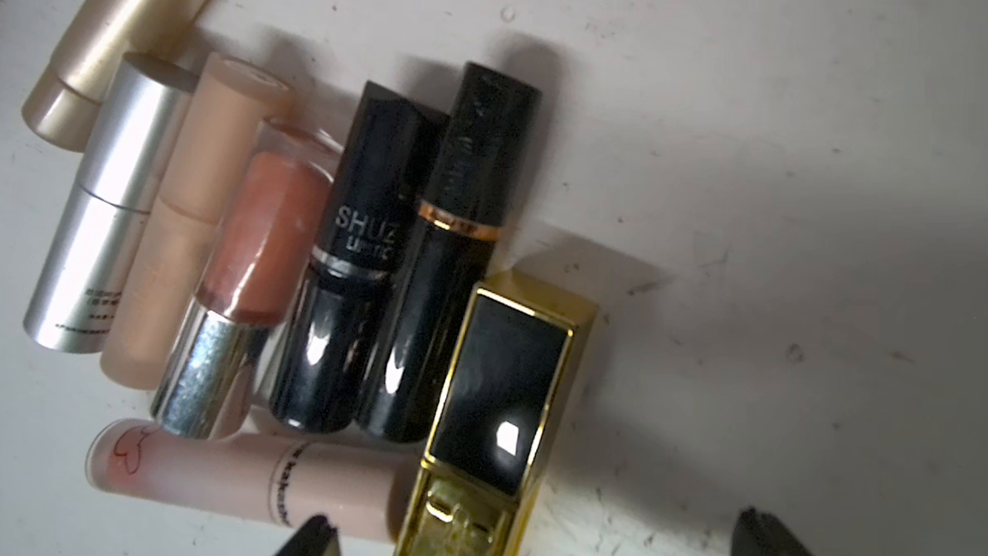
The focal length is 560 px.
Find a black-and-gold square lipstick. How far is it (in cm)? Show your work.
Location: (525, 328)
Edge pixels: (424, 452), (537, 488)
Size in the image = √((537 − 424)² + (488 − 452)²) = 119 px
Physical size ≈ 2.4 cm
Distance from the camera = focal length × physical size / size in the image = 560 × 2.4 / 119 = 11.3 cm
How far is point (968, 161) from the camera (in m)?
0.107
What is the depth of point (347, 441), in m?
0.143
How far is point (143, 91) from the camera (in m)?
0.136
